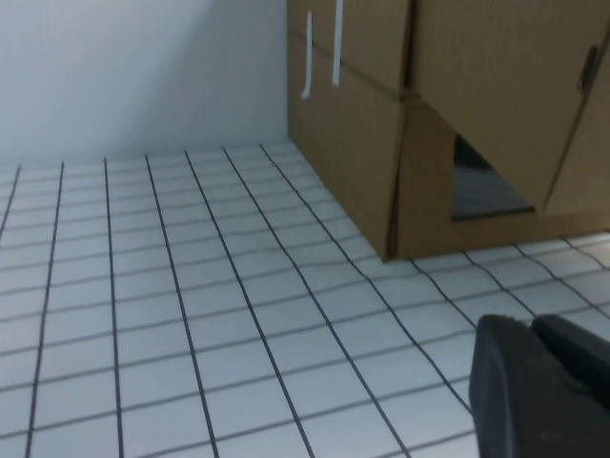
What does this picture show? It shows a white tiled floor with dark grid lines, brown cabinet-like furniture on the right and a pale wall behind.
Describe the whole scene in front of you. A floor of white tiles with dark lines stretches back to a plain, pale bluish wall. Brown cabinet-like furniture with pale vertical handles stands on the right, and one part of it has a dark opening near the floor. A dark, rounded part, probably of my gripper, is visible in the lower right corner.
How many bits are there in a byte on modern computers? Eight bits
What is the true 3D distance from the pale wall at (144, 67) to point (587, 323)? About 54.5 centimeters.
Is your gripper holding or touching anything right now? No, I can't see anything held or touched by the dark gripper part at the edge of the view.
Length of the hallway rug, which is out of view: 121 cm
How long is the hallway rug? The hallway rug is 121 cm long.
